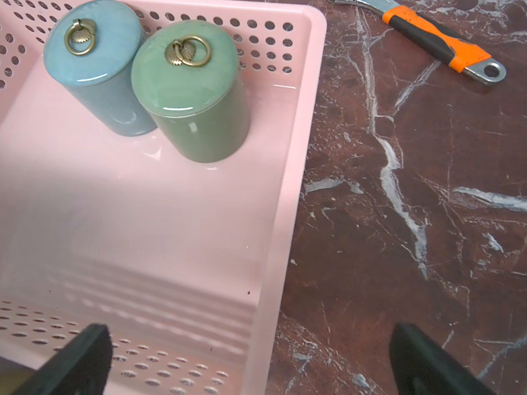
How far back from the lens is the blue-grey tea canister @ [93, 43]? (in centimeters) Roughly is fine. 22 cm.
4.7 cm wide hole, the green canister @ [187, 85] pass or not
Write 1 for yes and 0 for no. 0
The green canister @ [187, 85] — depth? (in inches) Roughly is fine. 8 in.
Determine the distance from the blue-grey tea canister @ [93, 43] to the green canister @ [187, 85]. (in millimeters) 81 mm.
